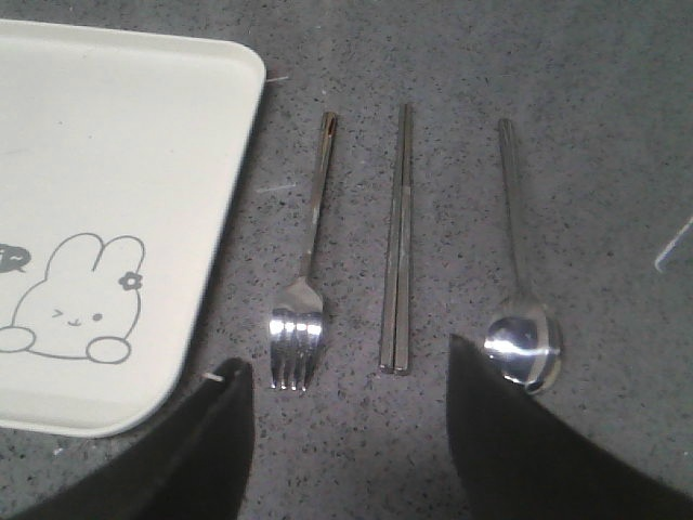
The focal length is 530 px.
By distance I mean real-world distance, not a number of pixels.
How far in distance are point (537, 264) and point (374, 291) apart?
0.299 feet

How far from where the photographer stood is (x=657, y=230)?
0.30 metres

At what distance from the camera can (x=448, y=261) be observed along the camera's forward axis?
11.40 inches

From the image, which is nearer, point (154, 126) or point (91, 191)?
point (91, 191)

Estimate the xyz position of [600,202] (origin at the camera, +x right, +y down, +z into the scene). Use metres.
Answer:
(0.151, -0.027, 0.316)

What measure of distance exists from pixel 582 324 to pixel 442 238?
0.272 ft

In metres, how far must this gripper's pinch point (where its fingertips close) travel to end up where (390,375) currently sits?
0.14

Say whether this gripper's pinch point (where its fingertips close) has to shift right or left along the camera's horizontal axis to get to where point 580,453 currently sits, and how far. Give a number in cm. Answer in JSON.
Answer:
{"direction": "right", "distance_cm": 3.0}

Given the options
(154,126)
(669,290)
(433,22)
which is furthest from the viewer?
(433,22)

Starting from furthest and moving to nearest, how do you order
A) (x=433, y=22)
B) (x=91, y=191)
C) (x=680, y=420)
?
(x=433, y=22)
(x=91, y=191)
(x=680, y=420)

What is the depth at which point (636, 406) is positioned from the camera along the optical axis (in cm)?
24.8

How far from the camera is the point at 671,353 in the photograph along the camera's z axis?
26.4 cm

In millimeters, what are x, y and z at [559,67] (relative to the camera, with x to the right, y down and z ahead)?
(155, -129, 385)

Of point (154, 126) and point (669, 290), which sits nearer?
point (669, 290)

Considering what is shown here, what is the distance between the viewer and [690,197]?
32.0 centimetres

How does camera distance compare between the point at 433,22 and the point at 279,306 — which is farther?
the point at 433,22

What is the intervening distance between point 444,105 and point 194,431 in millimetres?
316

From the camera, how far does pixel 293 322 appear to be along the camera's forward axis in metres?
0.26

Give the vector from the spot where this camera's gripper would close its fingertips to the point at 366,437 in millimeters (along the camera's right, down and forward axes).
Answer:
(7, 52, 120)

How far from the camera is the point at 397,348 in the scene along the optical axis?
258 mm

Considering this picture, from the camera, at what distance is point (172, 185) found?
311mm

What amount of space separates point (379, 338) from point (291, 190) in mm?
105

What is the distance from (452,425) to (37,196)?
11.08 inches

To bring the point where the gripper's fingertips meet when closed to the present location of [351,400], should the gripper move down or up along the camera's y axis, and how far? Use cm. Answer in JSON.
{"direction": "down", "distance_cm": 3.8}

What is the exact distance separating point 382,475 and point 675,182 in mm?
250

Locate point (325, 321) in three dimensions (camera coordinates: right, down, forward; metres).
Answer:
(-0.009, 0.037, 0.268)

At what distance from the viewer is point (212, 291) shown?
0.902ft
